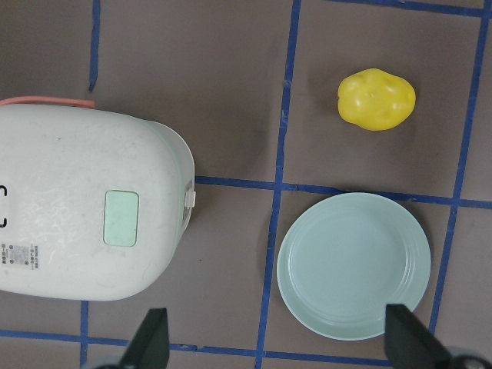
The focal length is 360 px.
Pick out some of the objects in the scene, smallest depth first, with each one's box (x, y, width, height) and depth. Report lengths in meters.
1. white rice cooker: [0, 104, 195, 197], 0.278 m
2. yellow bell pepper: [338, 68, 78, 63], 0.406 m
3. light green plate: [277, 193, 153, 148], 0.474 m

